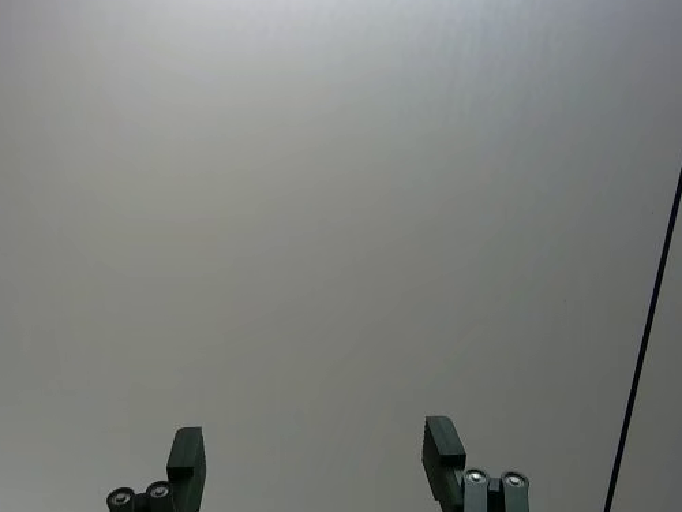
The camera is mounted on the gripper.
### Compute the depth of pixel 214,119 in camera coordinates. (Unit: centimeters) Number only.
58.6

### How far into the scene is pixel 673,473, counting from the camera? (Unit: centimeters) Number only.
40.9

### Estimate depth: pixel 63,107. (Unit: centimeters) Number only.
64.9

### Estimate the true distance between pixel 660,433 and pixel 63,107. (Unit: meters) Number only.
0.708

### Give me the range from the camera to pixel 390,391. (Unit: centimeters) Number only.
48.4

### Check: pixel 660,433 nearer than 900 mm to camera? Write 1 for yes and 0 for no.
1

